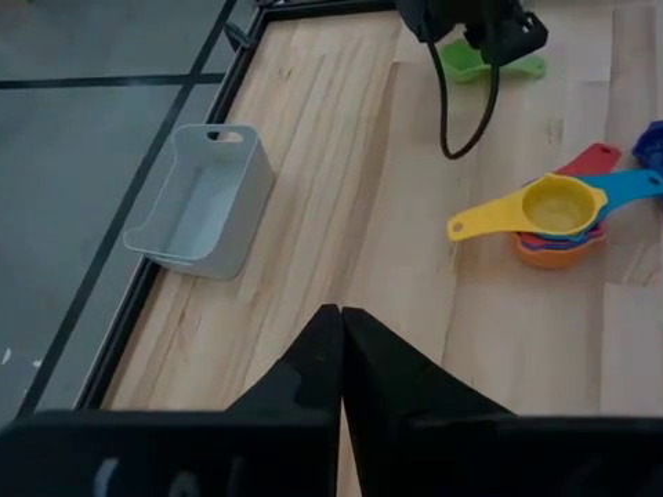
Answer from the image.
Work out which of the basket and point (x=337, y=318) is closer to the camera. Tell me briefly. It may not be in the frame, in which case answer "unknown". Answer: Pretty sure it's point (x=337, y=318).
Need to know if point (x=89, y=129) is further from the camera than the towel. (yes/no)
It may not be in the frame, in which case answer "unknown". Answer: unknown
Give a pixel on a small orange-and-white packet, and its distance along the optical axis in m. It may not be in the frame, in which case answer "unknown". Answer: unknown
Tell me how far into the scene point (x=152, y=122) sits, measured from the camera. No need to be exact. Tell me briefly. Answer: 2.2 metres from the camera.
